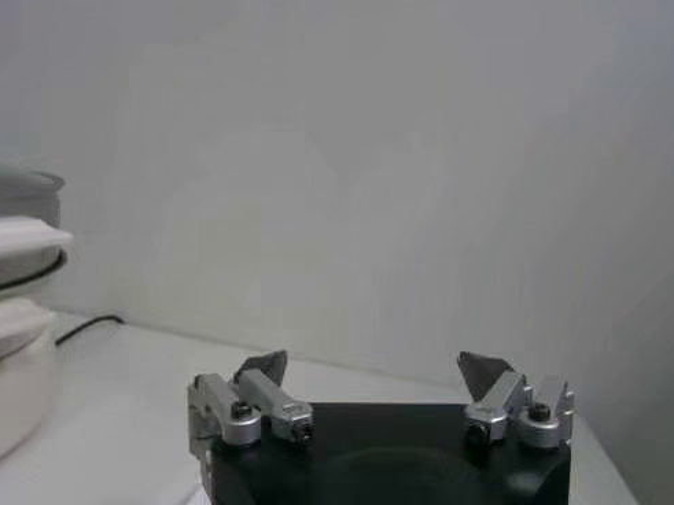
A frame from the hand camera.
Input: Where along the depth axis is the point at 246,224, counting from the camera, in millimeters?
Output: Approximately 610 mm
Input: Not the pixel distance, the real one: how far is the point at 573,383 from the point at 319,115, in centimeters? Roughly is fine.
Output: Approximately 46 cm
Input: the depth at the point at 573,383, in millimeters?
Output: Approximately 554 mm
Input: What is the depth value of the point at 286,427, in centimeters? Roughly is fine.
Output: Approximately 14 cm
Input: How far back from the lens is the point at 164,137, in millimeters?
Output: Approximately 614 mm
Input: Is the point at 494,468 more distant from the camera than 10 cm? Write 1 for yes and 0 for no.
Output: 1
